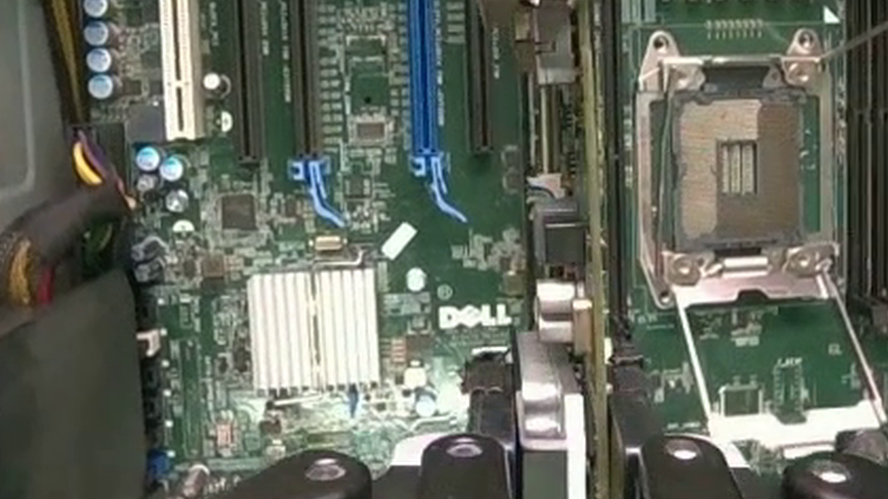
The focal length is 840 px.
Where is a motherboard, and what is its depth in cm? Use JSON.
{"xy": [360, 174], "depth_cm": 29.6}
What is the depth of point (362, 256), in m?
0.29
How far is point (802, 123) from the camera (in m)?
0.31
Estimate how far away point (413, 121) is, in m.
0.29
